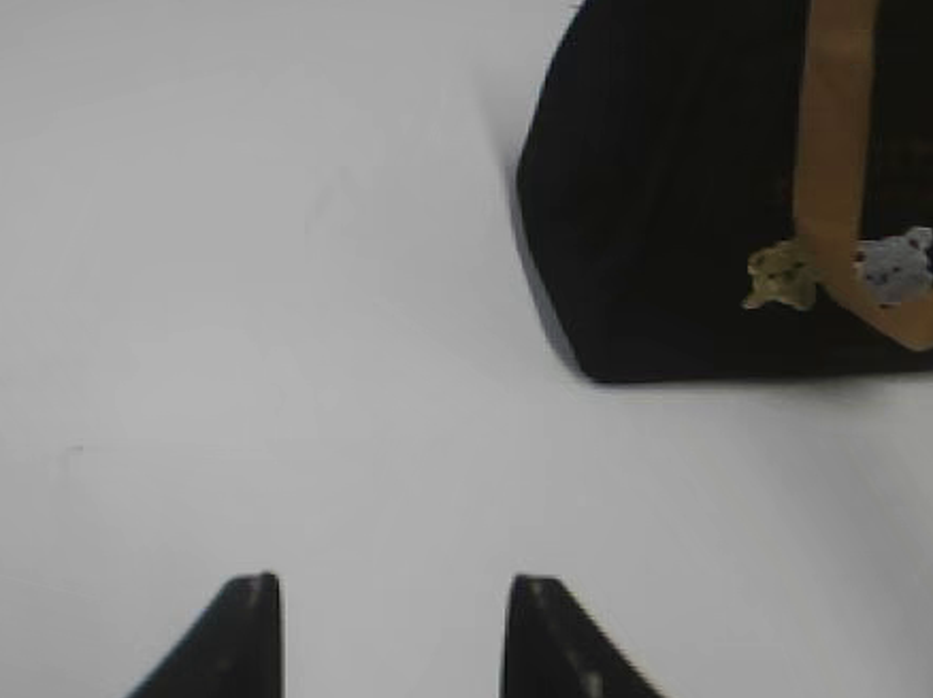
For pointing at the bag at pixel (714, 173), the required shift in the wrist image is up.
Looking down the gripper's axis, the fingertips are behind the bag at pixel (714, 173) by 22 cm.
